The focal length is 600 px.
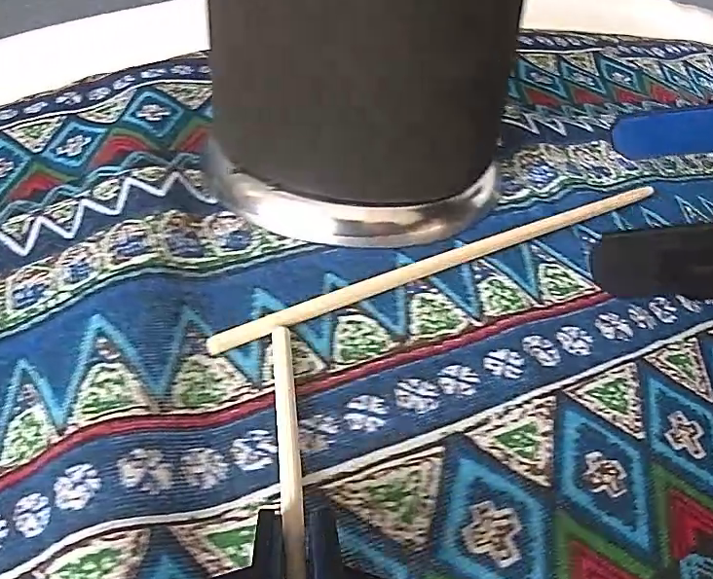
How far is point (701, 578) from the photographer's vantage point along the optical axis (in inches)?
4.85

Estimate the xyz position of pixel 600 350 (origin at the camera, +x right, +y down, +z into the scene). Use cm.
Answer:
(7.7, 1.7, 17.6)

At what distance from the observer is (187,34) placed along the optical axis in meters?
0.38

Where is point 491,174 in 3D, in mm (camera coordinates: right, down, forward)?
(54, -46, 232)

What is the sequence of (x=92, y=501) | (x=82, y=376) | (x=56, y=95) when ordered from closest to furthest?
1. (x=92, y=501)
2. (x=82, y=376)
3. (x=56, y=95)

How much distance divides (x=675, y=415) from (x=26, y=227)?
0.23 metres

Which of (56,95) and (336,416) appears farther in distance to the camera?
(56,95)

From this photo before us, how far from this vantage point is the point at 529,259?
0.20m

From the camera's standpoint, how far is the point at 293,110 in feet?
0.59

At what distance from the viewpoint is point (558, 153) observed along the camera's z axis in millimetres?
255

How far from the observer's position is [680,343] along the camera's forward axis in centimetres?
18.3

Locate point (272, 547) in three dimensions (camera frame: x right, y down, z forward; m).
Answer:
(-0.015, 0.047, 0.102)

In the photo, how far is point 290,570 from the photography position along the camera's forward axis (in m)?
0.12

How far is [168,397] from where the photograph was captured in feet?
0.48

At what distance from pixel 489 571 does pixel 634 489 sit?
50 millimetres

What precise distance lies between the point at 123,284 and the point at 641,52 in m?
0.41

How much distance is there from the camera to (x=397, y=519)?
0.429 feet

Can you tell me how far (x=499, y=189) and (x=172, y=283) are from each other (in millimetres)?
131

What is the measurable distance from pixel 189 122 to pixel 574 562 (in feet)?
0.73

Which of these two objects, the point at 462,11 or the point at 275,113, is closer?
the point at 462,11

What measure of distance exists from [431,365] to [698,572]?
3.72 inches

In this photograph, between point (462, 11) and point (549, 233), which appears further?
point (549, 233)

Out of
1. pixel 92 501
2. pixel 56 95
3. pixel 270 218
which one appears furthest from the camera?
pixel 56 95
